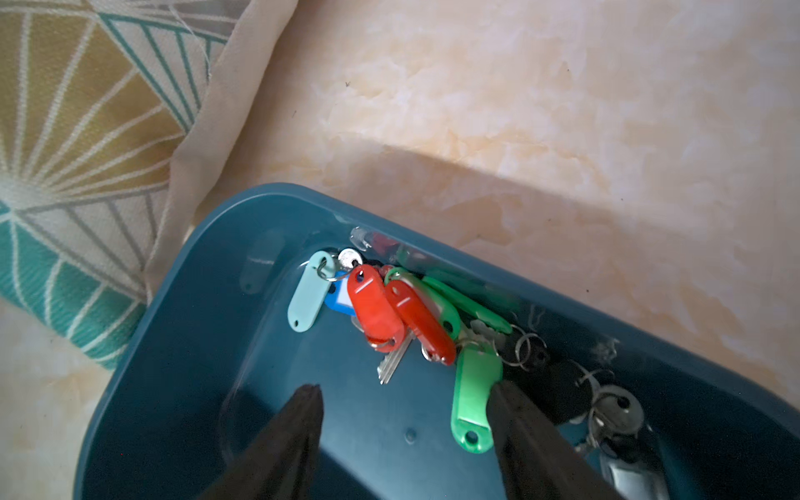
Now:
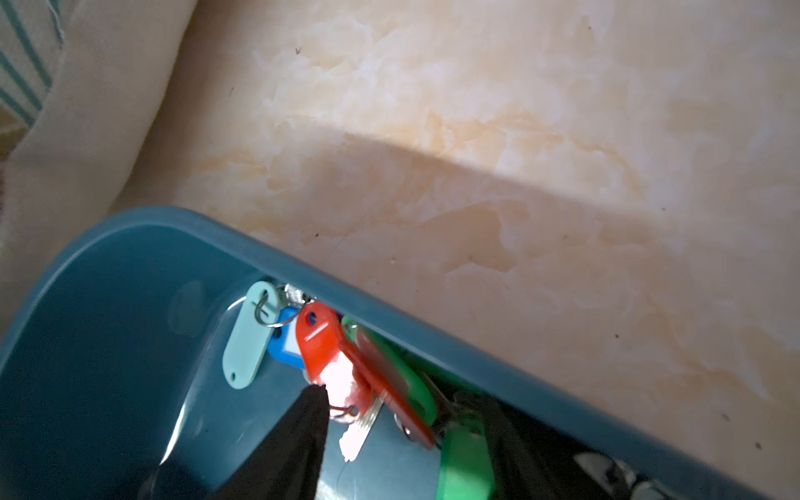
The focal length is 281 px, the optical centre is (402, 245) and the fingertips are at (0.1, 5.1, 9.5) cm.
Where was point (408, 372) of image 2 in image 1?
[441, 299]
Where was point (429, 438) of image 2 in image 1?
[448, 356]
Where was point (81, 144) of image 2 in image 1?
[207, 148]
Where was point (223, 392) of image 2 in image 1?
[286, 337]
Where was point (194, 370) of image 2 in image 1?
[262, 323]
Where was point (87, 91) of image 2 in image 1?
[215, 112]
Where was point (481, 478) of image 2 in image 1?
[484, 383]
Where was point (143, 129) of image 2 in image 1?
[234, 140]
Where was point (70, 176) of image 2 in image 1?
[199, 169]
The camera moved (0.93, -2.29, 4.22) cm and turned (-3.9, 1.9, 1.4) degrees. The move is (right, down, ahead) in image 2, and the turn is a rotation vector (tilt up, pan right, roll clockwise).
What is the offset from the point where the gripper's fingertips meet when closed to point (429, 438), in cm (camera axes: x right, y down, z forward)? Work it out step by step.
Match in image 1: (448, 356)
Lens distortion: small
Without the rotation = (448, 356) rotated by (3.9, -1.9, -1.4) degrees = (440, 333)
Disparity in y = 333 - 438 = -105 px
Pixels from centre = 333 - 245 = 88 px
Depth = (focal length * move down - pixels from centre * move ahead) / disparity = (281 * (-2.29) - 88 * 4.22) / (-105) = (-643.49 - 371.36) / (-105) = -1014.85 / (-105) = 9.7 cm
Right of the camera ~ 0.9 cm
Down from the camera ~ 6.3 cm
From the fingertips = (right, down, depth) - fingertips = (0.9, 6.3, 9.7) - (0.1, 5.1, 9.5) = (0.8, 1.2, 0.2) cm
Would the fingertips close on that exact spot? maybe
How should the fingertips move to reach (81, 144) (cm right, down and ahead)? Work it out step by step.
Match in image 1: (207, 148)
Lens distortion: small
Without the rotation = (207, 148) rotated by (3.9, -1.9, -1.4) degrees = (185, 129)
Disparity in x = 185 - 81 = 104 px
Pixels from centre = 185 - 402 = -217 px
Depth = (focal length * move right - pixels from centre * move ahead) / disparity = (281 * 0.93 - (-217) * 4.22) / 104 = (261.33 - (-915.74)) / 104 = 1177.07 / 104 = 11.3 cm
Right of the camera ~ -13.0 cm
Down from the camera ~ -3.8 cm
From the fingertips = (right, down, depth) - fingertips = (-13.0, -3.8, 11.3) - (0.1, 5.1, 9.5) = (-13.1, -8.9, 1.8) cm
Would the fingertips close on that exact spot? no
